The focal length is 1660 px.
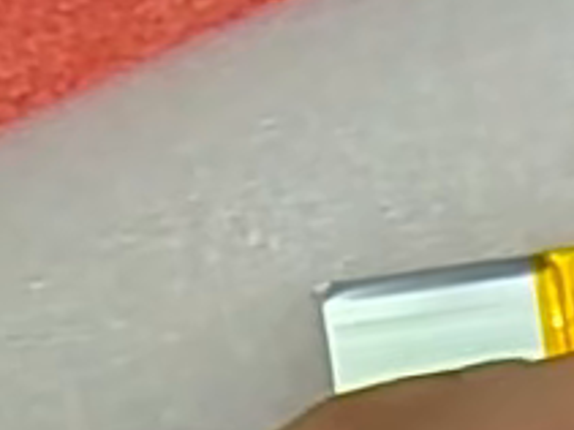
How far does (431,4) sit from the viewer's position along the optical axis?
0.188 meters

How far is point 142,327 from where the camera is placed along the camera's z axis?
0.603ft

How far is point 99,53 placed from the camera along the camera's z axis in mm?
203

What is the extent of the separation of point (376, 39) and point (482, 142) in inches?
0.66

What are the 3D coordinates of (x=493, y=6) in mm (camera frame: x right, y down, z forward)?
(23, -23, 187)

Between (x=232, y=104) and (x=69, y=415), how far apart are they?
39 millimetres

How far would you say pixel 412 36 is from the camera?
0.188 meters

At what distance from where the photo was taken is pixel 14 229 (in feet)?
0.614

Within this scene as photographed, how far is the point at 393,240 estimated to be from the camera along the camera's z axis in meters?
0.183

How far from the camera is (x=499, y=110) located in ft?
0.608

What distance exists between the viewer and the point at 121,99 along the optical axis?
0.189 m

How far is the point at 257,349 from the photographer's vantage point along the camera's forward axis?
0.182m

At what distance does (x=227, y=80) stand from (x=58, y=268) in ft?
0.093

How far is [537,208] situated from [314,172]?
0.025m

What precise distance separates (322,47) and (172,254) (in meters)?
0.029

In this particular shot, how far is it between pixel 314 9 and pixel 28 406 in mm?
55

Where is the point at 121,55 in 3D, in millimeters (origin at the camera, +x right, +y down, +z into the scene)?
(-20, -19, 204)

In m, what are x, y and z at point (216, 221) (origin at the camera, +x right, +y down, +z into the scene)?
(-0.008, 0.001, 0.185)
